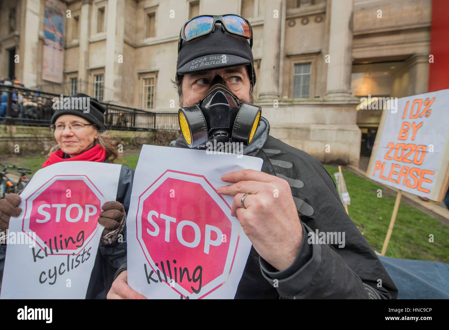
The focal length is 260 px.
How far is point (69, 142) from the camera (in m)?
0.909
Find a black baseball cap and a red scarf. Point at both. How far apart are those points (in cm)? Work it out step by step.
Black baseball cap: pixel (215, 53), depth ≈ 61.0 cm
Red scarf: pixel (83, 156), depth ≈ 86.3 cm
Offset in the image plane ≈ 51.2 cm
Depth offset = 86.3 - 61.0 = 25.3 cm
Straight-line distance = √(offset in the image plane² + depth offset²) = √(51.2² + 25.3²) = 57.1 cm
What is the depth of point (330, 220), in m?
0.490
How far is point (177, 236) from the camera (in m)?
0.524
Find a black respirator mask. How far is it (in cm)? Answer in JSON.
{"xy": [219, 117], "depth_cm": 56.8}
